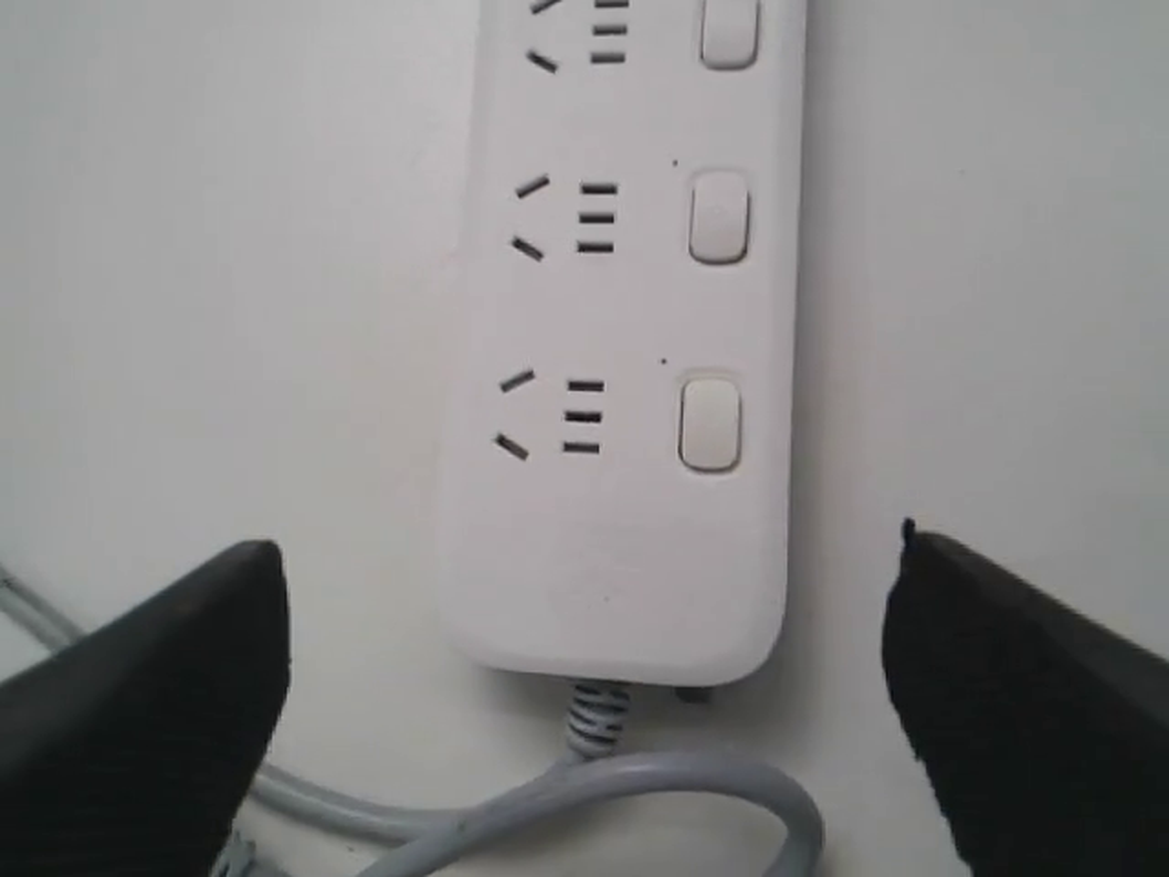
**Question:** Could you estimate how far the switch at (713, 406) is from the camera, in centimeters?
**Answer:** roughly 17.5 cm

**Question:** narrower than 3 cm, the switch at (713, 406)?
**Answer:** yes

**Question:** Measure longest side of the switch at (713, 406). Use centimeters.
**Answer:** roughly 1.8 cm

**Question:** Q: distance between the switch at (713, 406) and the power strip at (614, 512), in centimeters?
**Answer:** roughly 2.8 cm

